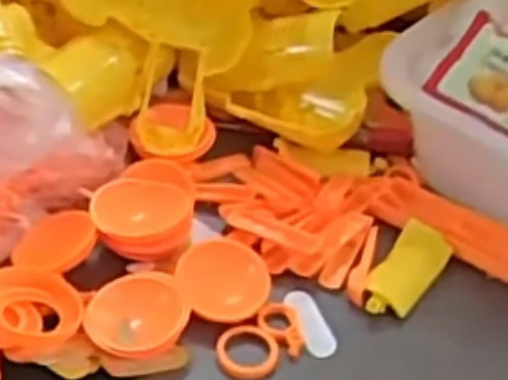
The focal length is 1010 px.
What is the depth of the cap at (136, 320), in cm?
57.0
